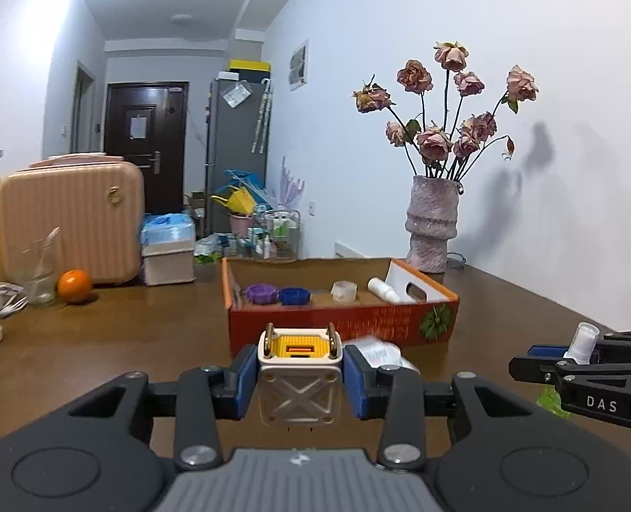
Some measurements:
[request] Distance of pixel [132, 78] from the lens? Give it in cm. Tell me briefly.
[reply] The depth of pixel [132, 78] is 385.2 cm.
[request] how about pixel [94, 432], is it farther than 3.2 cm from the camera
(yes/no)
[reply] Yes
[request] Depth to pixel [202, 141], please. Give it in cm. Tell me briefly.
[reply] Looking through the camera, pixel [202, 141] is about 448.8 cm away.
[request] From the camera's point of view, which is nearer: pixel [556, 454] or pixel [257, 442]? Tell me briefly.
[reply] Checking pixel [556, 454] against pixel [257, 442], the one with less depth is pixel [556, 454].
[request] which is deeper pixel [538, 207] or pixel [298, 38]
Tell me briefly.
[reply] As for pixel [538, 207] and pixel [298, 38], the farther away is pixel [298, 38].
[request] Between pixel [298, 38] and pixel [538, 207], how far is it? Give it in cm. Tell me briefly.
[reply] The direct distance between pixel [538, 207] and pixel [298, 38] works out to 230.5 cm.
